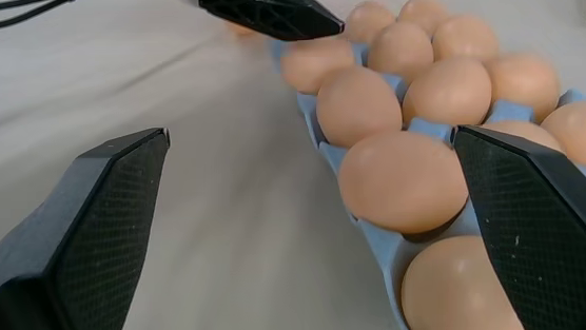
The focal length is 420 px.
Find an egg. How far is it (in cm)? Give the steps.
Pixel: (401, 178)
Edge pixels: (389, 133), (414, 233)
Size in pixels = sqrt((414 - 389)^2 + (233 - 133)^2) = 103 px
Physical size ≈ 3.9 cm
Depth = focal length * physical size / size in pixels = 420 * 3.9 / 103 = 15.9 cm
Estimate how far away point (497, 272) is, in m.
0.083
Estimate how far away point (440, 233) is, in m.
0.156
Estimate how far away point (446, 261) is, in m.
0.134
